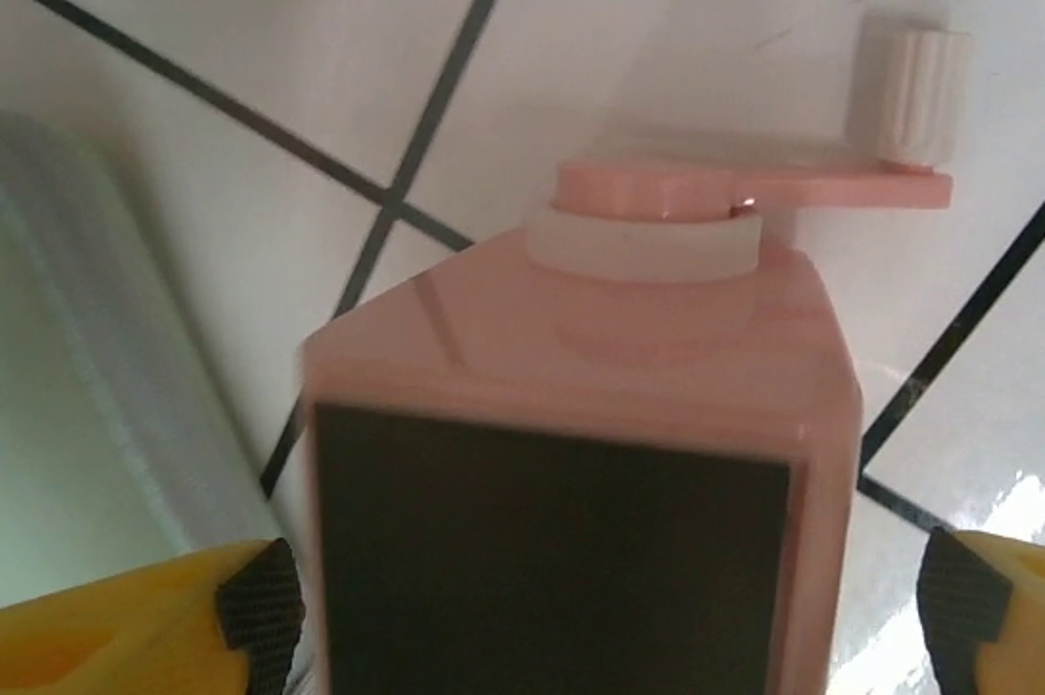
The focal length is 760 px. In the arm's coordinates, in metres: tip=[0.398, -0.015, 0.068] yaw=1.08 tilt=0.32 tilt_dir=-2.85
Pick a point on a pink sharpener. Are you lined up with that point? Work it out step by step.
Pink sharpener: pixel (575, 363)
Where the gripper would land: (607, 575)
Offset right in the picture ≈ 0.001 m
Offset up in the picture ≈ 0.034 m
Picture right, in the arm's axes = (cos(yaw), sin(yaw)) = (cos(1.08), sin(1.08)) = (0.471, 0.882)
Picture up, in the arm's axes = (-sin(yaw), cos(yaw)) = (-0.882, 0.471)
Move = offset right × picture right + offset up × picture up = 0.001 × (0.471, 0.882) + 0.034 × (-0.882, 0.471) = (-0.030, 0.017) m
Target = tip + move = (0.398, -0.015) + (-0.030, 0.017) = (0.368, 0.002) m
Distance to move = √((-0.030)² + 0.017²) = 0.034 m
Lined up (within 0.02 m)? 0.034 ≥ 0.02, so no
